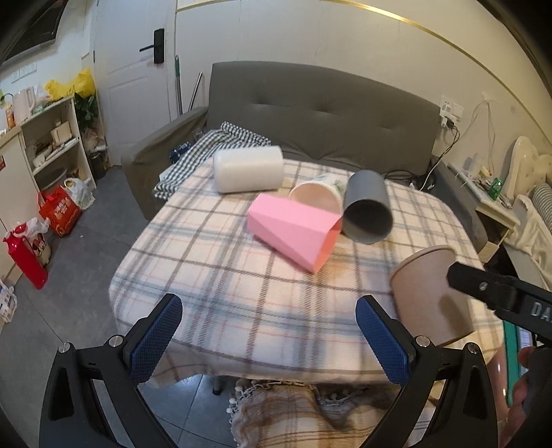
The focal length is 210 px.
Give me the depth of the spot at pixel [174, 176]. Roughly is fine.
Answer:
0.70 meters.
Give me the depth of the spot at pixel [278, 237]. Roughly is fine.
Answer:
0.22 meters.
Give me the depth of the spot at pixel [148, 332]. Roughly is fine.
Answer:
0.07 meters.
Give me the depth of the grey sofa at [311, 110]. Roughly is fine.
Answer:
0.82 meters.
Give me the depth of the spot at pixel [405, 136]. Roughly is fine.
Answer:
0.76 meters.
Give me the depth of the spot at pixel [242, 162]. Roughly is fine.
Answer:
0.29 meters.
